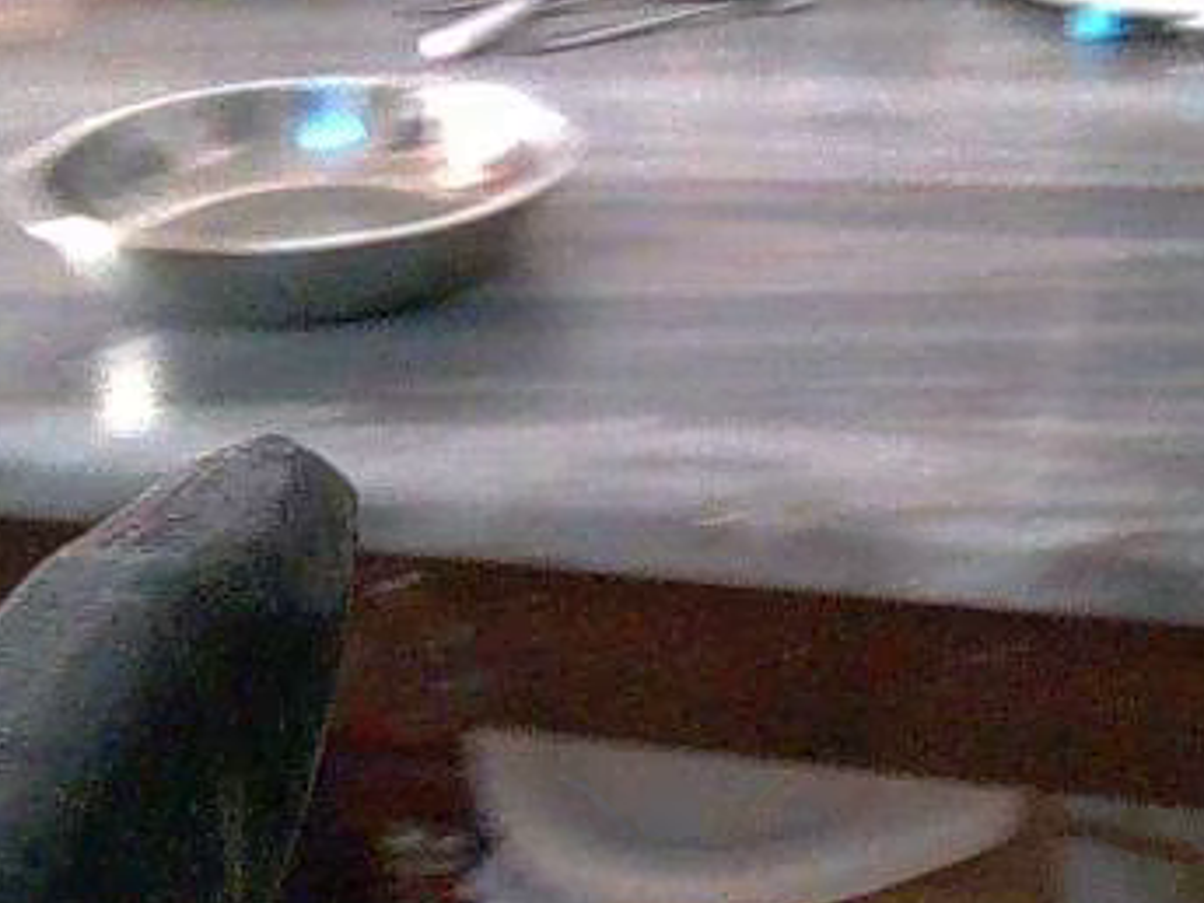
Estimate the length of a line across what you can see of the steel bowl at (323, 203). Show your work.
Physical span: about 13.6 cm
Endpoints: (15, 203), (533, 203)
Span in the image = 533 - 15 = 518 px
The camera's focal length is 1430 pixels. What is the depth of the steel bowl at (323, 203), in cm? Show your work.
Depth = focal length * physical span / span in the image = 1430 * 13.6 / 518 = 37.5 cm
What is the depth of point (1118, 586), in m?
0.265
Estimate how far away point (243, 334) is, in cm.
33.0
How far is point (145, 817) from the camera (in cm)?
6.7
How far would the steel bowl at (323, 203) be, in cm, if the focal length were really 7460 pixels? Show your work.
Depth = focal length * physical span / span in the image = 7460 * 13.6 / 518 = 195.9 cm
